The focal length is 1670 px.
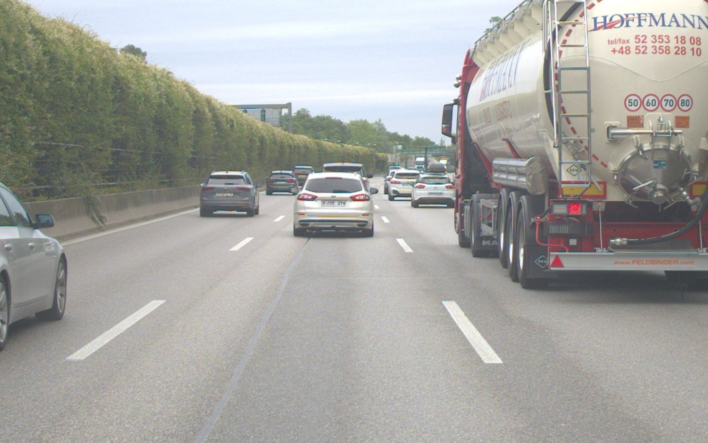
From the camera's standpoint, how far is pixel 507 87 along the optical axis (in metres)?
25.1

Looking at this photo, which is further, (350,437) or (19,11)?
(19,11)

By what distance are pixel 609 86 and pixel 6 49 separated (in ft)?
50.4

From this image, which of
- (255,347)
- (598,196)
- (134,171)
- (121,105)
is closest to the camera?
(255,347)

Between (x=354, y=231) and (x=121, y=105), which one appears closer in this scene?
(x=354, y=231)

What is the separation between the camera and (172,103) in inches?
2299

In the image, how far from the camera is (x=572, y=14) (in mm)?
19576

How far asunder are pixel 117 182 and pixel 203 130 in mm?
20185

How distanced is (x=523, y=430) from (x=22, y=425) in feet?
9.77

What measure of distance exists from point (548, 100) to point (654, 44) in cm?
243

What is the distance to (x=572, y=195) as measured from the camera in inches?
768

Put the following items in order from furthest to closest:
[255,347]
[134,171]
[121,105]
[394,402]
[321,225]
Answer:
[134,171] → [121,105] → [321,225] → [255,347] → [394,402]

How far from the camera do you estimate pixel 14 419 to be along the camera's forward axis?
10.1 metres

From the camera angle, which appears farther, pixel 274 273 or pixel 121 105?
pixel 121 105

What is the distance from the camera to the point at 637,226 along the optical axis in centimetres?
2109

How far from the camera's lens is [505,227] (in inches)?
1030

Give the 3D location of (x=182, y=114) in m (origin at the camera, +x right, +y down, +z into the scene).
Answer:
(-6.15, -3.82, 59.99)

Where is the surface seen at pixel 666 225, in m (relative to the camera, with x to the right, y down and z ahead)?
(3.91, 0.06, 20.82)

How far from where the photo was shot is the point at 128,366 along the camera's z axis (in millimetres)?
12810

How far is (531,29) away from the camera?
2283cm

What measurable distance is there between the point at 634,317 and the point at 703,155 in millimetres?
1857

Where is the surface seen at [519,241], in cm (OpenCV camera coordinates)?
(230, 28, 2325)

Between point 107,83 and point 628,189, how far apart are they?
26.2 m
